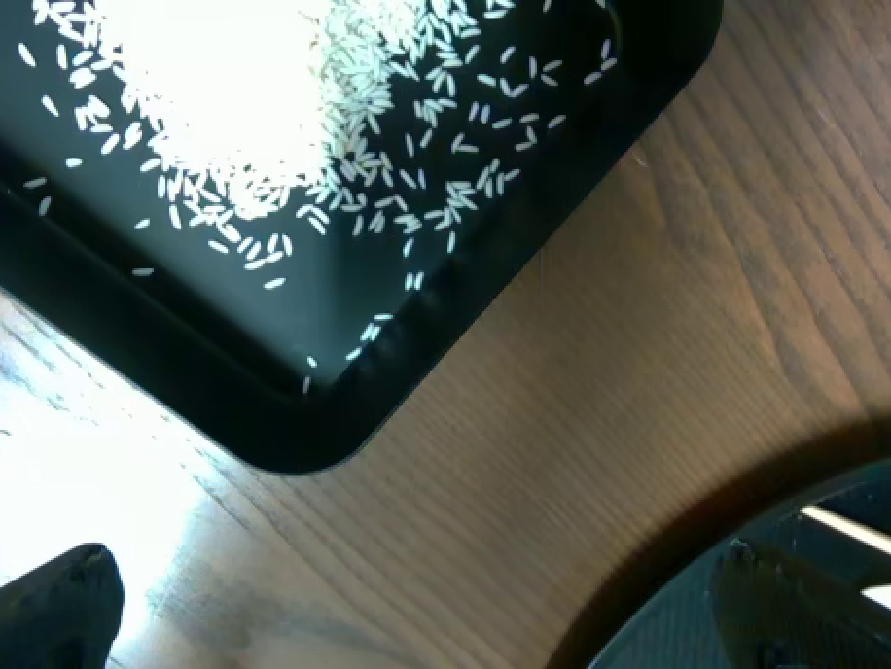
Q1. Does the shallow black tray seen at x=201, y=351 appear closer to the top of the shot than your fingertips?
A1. yes

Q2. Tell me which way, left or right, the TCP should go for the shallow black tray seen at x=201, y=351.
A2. left

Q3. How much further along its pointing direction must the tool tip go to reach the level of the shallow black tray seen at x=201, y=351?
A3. approximately 110 millimetres

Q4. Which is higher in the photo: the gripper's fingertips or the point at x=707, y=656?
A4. the gripper's fingertips

